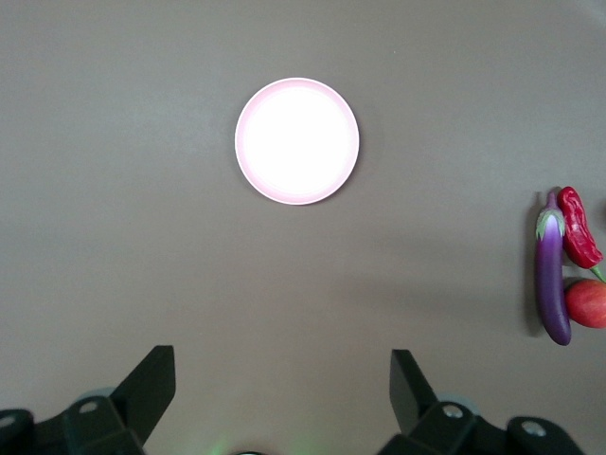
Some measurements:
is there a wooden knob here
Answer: No.
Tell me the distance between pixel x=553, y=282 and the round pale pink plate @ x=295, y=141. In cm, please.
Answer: 47.9 cm.
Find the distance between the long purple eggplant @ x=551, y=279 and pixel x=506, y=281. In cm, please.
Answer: 6.7 cm.
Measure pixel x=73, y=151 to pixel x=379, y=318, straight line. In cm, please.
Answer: 60.2 cm.
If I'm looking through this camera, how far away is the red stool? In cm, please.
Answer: No red stool in view.
